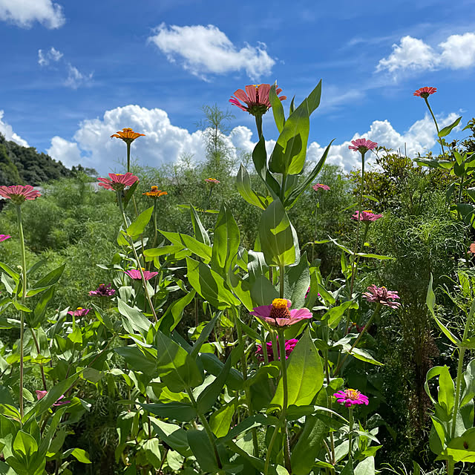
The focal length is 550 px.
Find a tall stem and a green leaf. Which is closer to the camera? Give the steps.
Tall stem: pixel (23, 301), depth: about 95.8 cm
Green leaf: pixel (301, 375), depth: about 62.5 cm
Compare the depths: 62.5 < 95.8
Answer: green leaf
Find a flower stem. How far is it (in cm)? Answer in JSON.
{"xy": [136, 257], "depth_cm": 103.4}
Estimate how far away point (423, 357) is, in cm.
132.1
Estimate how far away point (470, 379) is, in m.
0.831
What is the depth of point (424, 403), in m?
1.289
